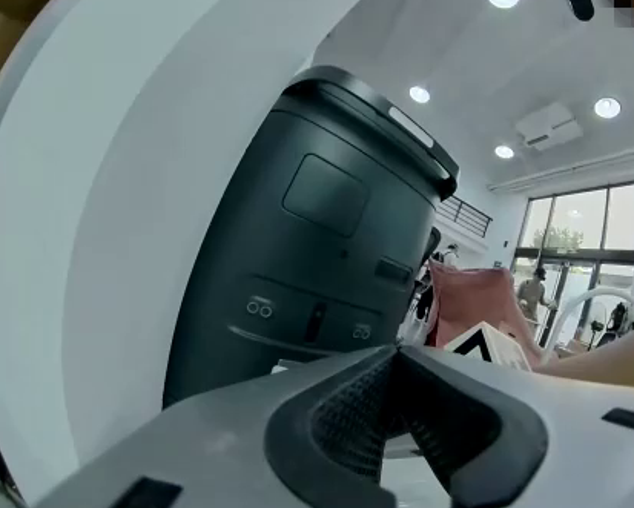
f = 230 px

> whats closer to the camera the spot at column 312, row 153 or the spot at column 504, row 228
the spot at column 312, row 153
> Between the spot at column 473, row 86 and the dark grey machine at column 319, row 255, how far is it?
634.8 cm
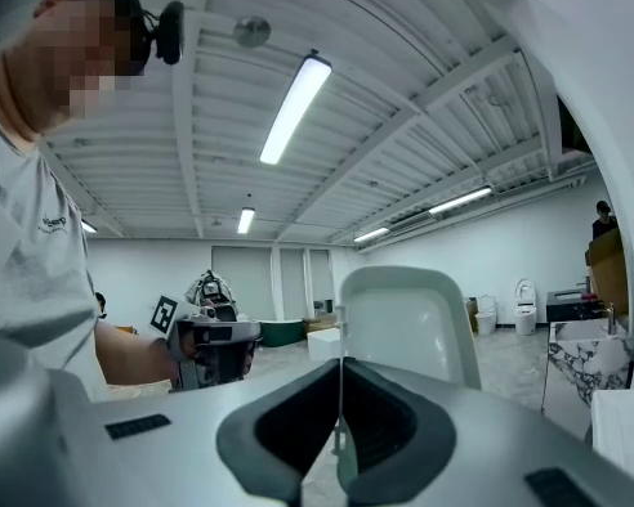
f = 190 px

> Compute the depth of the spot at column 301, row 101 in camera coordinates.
122.9 cm
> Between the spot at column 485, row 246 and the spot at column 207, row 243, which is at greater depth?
the spot at column 207, row 243
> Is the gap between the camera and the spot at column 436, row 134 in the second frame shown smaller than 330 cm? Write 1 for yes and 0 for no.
1
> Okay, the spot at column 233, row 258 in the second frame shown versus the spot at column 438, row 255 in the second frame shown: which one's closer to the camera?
the spot at column 438, row 255 in the second frame shown
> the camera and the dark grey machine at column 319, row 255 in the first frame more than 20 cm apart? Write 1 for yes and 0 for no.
1
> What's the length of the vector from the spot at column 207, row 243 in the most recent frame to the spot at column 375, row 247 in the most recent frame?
456.9 cm
